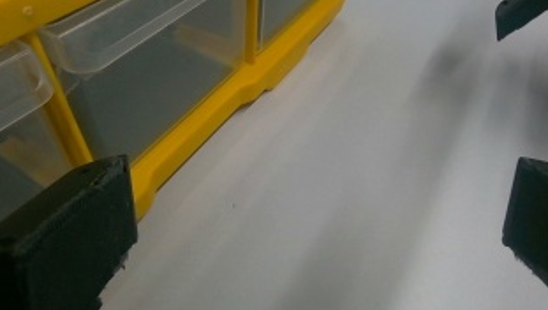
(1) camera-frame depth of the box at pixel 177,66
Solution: Looks like 18 centimetres.
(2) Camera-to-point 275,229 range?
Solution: Roughly 20 centimetres.
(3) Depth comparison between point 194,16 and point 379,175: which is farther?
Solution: My answer is point 379,175.
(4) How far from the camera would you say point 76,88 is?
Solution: Point 76,88 sits about 13 centimetres away.
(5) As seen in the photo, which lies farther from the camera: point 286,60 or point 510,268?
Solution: Point 286,60 is the more distant one.
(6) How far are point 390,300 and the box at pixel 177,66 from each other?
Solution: About 15 centimetres.
